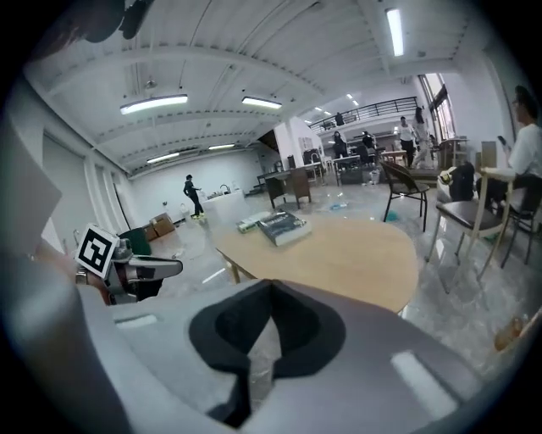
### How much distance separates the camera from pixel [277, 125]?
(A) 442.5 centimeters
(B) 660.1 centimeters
(A)

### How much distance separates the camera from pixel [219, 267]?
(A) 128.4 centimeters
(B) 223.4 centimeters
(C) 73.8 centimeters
(A)

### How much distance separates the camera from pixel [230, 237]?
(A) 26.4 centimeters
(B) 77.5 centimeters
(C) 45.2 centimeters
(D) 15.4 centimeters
(B)

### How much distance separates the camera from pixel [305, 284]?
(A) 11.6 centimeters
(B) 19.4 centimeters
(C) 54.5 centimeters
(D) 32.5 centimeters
(D)

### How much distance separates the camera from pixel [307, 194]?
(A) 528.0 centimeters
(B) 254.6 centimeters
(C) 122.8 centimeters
(B)

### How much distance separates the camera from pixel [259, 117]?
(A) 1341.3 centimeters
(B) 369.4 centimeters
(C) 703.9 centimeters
(B)

